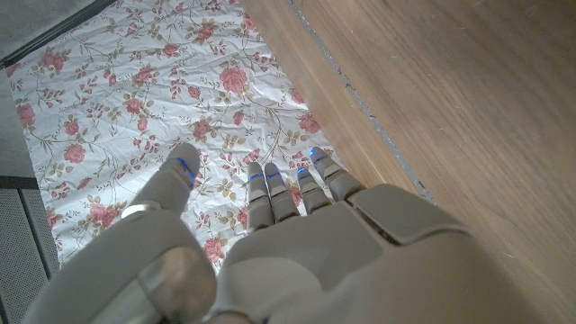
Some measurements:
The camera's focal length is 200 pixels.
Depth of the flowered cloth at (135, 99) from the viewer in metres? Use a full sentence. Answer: From the viewpoint of this photo, the flowered cloth at (135, 99) is 0.636 metres away.
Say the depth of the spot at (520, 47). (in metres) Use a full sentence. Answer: The distance between the lens and the spot at (520, 47) is 0.119 metres.
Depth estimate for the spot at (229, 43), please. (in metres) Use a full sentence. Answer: Measured from the camera, the spot at (229, 43) is 0.647 metres away.
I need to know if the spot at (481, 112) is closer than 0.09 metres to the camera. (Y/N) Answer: N.
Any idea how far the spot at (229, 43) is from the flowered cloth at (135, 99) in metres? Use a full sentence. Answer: The direct distance between the spot at (229, 43) and the flowered cloth at (135, 99) works out to 0.337 metres.
